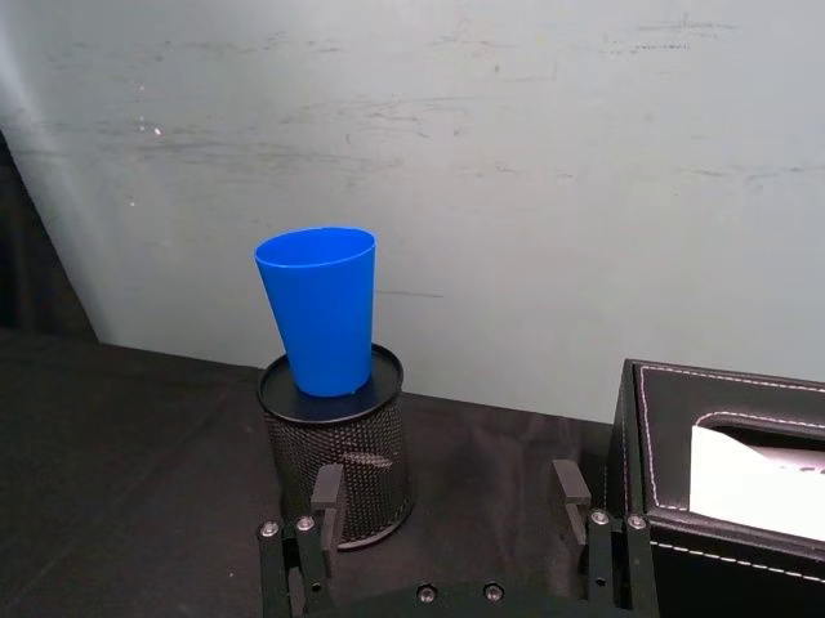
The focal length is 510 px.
The real-world length of the blue cup at 316,269 comes to approximately 0.09 m.
Relative to the camera, the blue cup at 316,269 sits at a depth of 0.24 m.
The real-world width of the blue cup at 316,269 is close to 0.05 m.
